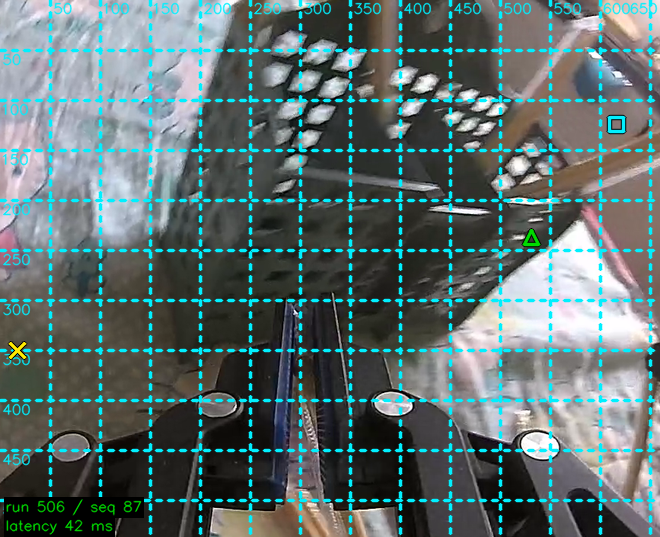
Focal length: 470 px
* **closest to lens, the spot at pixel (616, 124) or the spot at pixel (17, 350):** spot at pixel (17, 350)
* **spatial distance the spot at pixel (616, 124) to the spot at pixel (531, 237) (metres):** 1.339
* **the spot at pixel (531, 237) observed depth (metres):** 0.221
